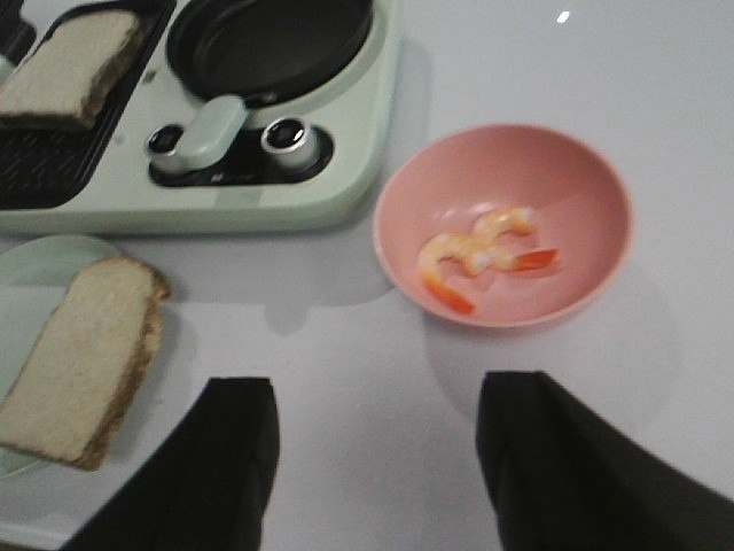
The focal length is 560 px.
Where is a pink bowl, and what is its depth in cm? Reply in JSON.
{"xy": [479, 169], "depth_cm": 34.5}
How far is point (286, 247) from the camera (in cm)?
40.0
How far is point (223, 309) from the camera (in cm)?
38.7
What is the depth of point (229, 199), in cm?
35.6
